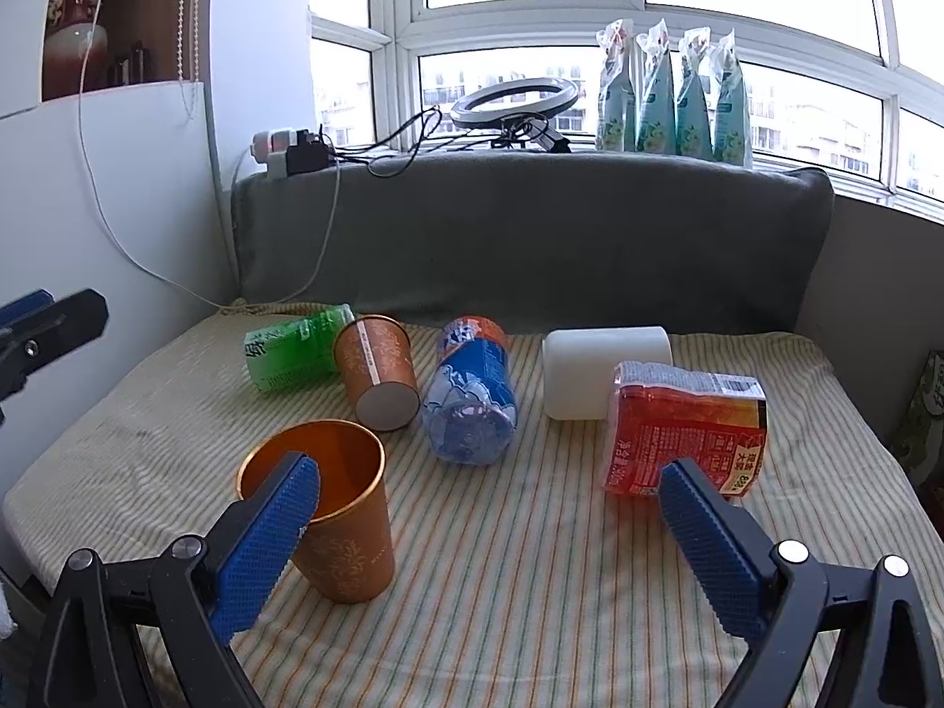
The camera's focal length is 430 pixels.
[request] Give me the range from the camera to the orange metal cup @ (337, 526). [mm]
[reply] 167 millimeters.
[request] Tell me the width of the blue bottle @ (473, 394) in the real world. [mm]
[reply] 63 millimeters.
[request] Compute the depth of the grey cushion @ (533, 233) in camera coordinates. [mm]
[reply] 506 millimeters.
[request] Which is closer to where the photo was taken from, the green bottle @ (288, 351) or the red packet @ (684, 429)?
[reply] The red packet.
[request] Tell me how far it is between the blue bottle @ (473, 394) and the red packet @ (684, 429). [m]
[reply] 0.138 meters.
